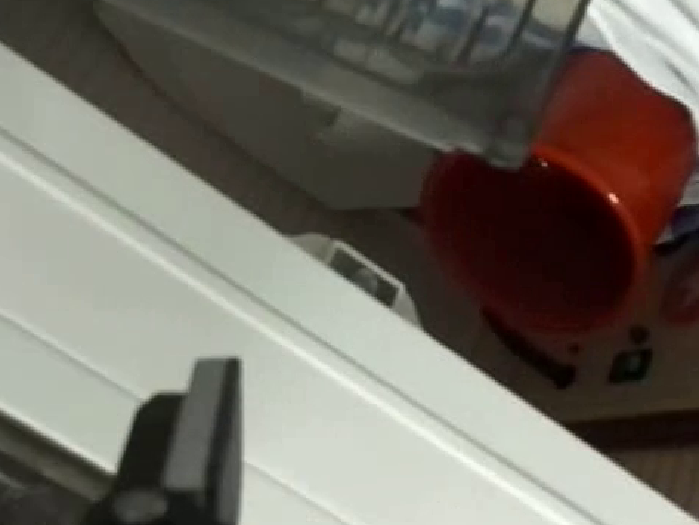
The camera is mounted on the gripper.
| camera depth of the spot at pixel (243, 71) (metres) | 0.490 |
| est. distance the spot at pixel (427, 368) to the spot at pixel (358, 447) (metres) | 0.024 |
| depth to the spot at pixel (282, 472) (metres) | 0.215 |
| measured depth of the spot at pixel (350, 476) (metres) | 0.221 |
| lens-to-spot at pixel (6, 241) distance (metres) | 0.197 |
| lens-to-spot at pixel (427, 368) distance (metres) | 0.234 |
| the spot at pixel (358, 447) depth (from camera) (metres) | 0.223 |
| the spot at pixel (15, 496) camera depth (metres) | 0.196 |
